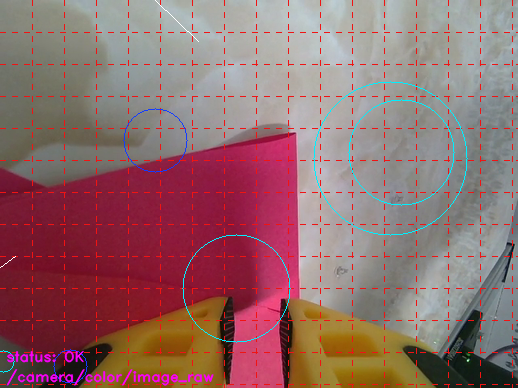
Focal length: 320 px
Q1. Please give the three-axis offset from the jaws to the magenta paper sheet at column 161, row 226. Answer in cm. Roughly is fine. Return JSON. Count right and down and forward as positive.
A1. {"right_cm": -2, "down_cm": -3, "forward_cm": -1}

